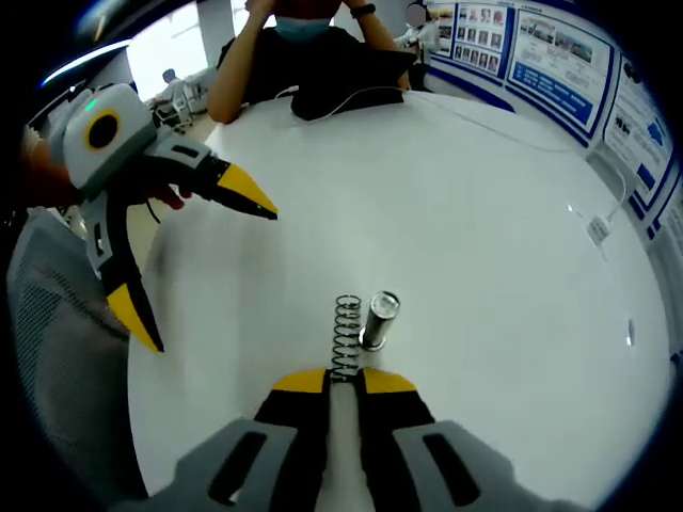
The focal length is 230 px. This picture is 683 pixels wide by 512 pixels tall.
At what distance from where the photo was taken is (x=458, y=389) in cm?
11.2

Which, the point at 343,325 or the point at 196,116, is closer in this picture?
the point at 343,325

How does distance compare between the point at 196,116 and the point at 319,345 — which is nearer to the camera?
the point at 319,345

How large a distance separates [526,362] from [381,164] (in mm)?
239

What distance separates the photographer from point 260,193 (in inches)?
5.36

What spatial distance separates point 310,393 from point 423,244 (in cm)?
13.8

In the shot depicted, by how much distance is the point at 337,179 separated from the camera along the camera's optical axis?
0.219 m

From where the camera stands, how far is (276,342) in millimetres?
132

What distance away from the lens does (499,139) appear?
12.23 inches

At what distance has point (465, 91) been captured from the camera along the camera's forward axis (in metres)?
2.049

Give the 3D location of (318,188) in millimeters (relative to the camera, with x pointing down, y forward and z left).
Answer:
(-73, 212, 27)

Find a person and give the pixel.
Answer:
[308,53]

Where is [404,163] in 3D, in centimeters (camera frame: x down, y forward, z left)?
(-11.4, 23.5, -6.8)

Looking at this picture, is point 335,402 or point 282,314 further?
point 282,314

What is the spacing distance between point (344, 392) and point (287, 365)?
38mm

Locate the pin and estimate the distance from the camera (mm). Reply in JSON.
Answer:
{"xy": [378, 318], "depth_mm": 85}

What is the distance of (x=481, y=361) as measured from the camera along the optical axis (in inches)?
4.74

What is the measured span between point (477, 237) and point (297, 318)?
16.5 centimetres

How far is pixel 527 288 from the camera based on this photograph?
0.147 meters

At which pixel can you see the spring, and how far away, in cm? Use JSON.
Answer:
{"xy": [347, 326], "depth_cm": 13.8}
